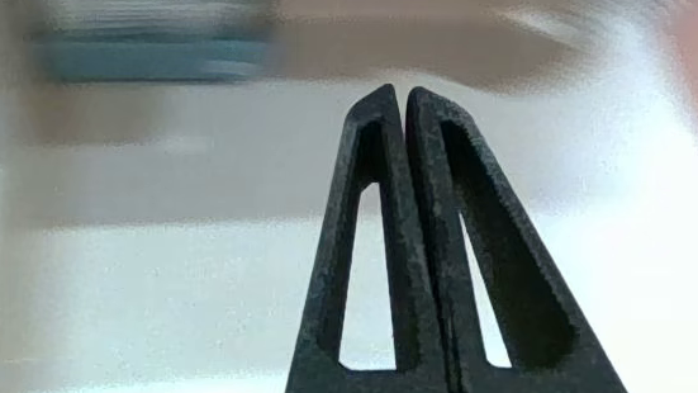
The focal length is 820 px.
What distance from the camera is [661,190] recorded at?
0.457m

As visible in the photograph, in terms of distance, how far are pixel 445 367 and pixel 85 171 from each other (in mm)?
348

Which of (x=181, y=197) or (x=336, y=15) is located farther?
(x=336, y=15)

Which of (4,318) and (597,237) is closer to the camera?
(4,318)

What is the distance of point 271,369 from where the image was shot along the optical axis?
1.221ft

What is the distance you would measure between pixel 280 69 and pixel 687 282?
24.5 cm

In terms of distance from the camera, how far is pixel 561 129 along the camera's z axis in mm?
462

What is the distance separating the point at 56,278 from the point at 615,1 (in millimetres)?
336

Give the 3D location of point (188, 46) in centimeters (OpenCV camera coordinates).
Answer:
(-8.1, -7.5, 40.5)

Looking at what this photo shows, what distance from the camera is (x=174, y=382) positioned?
0.362 metres

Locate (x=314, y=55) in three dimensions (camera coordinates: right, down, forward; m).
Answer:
(-0.019, -0.080, 0.454)

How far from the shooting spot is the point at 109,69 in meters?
0.407

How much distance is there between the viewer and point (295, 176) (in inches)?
16.53

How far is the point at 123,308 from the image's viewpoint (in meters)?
0.373

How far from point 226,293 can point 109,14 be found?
0.144 m

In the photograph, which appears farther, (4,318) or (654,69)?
(654,69)

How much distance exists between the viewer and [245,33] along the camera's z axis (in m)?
0.409
